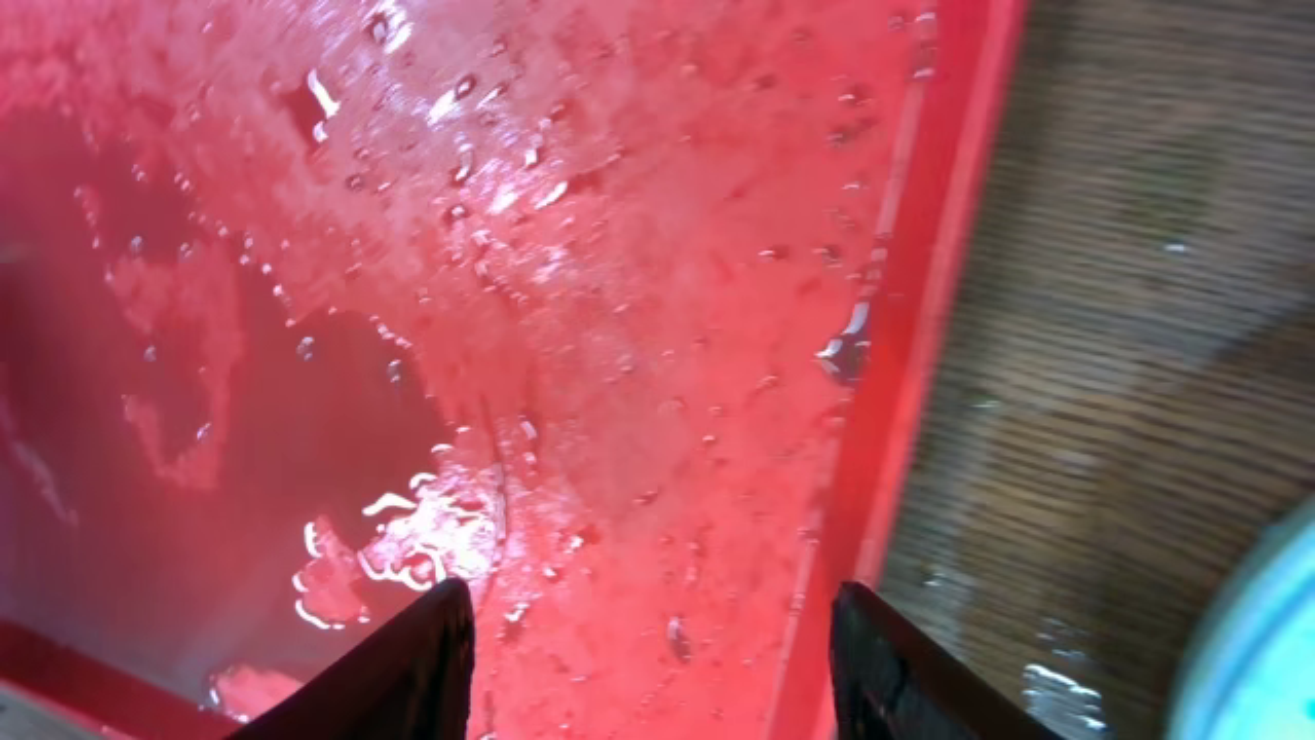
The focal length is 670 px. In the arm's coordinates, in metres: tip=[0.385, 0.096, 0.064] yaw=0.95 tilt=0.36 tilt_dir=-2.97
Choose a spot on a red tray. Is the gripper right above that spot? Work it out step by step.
Red tray: at (444, 255)
Spot straight below the gripper: (730, 460)
Offset right in the image ≈ -0.077 m
Offset up in the image ≈ 0.049 m
Image right, in the arm's axes = (cos(yaw), sin(yaw)) = (cos(0.95), sin(0.95)) = (0.582, 0.813)
Image up, in the arm's axes = (-sin(yaw), cos(yaw)) = (-0.813, 0.582)
Move = offset right * image right + offset up * image up = -0.077 * (0.582, 0.813) + 0.049 * (-0.813, 0.582) = (-0.085, -0.034) m
New position = tip + move = (0.385, 0.096) + (-0.085, -0.034) = (0.300, 0.062) m
Length of the move = sqrt((-0.085)^2 + (-0.034)^2) = 0.092 m
Lined up (within 0.02 m)? 0.092 >= 0.02, so no
